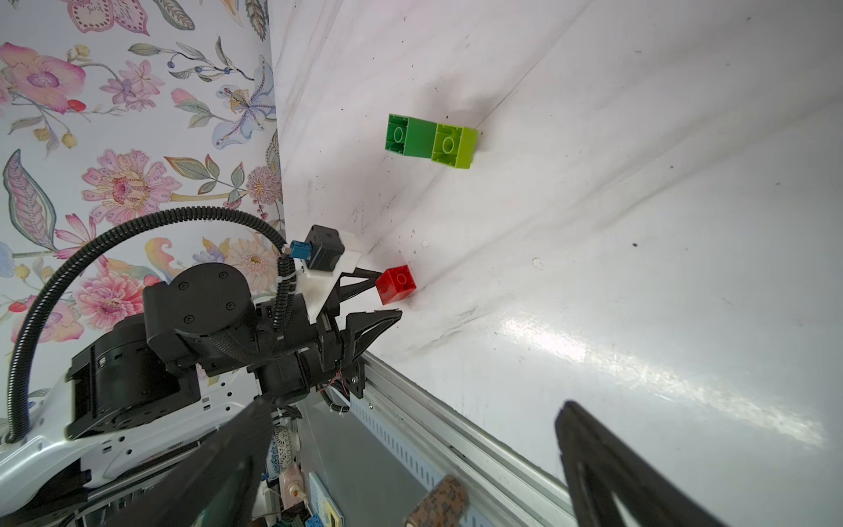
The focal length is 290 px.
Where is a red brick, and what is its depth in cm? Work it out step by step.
Location: (395, 283)
Edge pixels: (377, 291), (412, 277)
Apparent size = sqrt((412 - 377)**2 + (291 - 277)**2) = 38 px
True size ~ 4.9 cm
Distance = focal length * true size / apparent size = 290 * 4.9 / 38 = 37.4 cm
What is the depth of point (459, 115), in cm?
29.5
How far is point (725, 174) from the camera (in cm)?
16.3
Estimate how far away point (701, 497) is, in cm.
18.5
